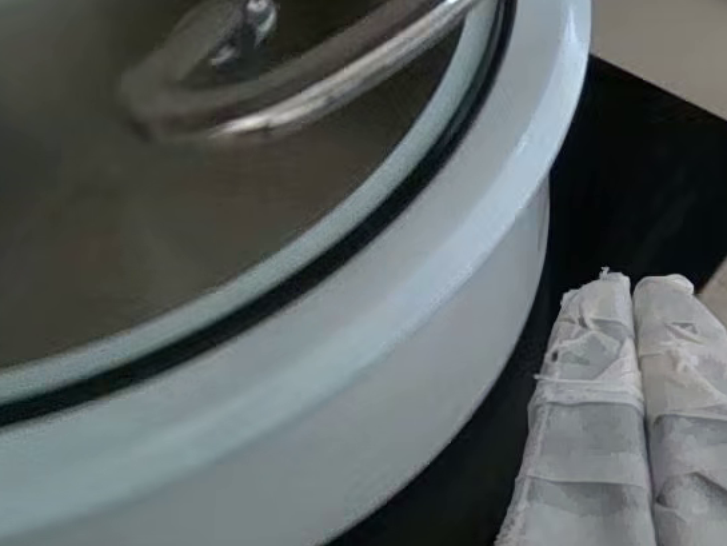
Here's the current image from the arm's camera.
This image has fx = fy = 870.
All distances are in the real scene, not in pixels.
[request] How long would a straight line from point (131, 252) to point (151, 188) be? Reply in plain English.
[reply] 3.3 centimetres or so.
[request] camera to point (151, 188) distance pls
Reply in plain English.
[reply] Close to 39.2 centimetres.
[request] how far past point (202, 426) is point (131, 252), depth-wise
Reply in plain English.
[reply] 18.1 centimetres farther.
[request] How far away from the viewer does point (312, 341) sit? Reply in plain English.
[reply] It's about 19.9 centimetres away.
[request] Check the photo: how much farther is point (496, 318) than point (64, 374)? Reply in plain English.
[reply] It's 8.1 centimetres deeper.
[request] Distance between point (202, 426) and point (312, 341) please
Reply in plain English.
[reply] That's roughly 2.9 centimetres.
[request] please estimate depth for point (86, 50)
Reply in plain English.
[reply] 42.5 centimetres or so.
